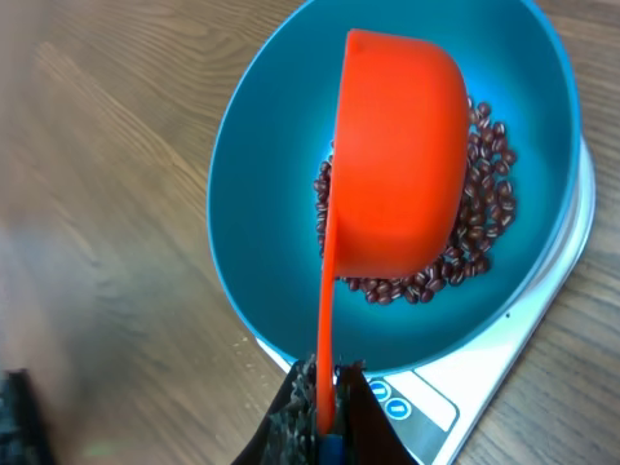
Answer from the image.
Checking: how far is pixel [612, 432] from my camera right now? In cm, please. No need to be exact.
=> 18 cm
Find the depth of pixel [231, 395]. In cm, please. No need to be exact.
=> 33 cm
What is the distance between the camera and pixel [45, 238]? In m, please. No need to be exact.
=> 0.59 m
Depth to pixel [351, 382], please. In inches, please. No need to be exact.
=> 3 in
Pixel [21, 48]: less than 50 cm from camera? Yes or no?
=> No
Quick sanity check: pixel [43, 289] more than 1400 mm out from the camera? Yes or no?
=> No
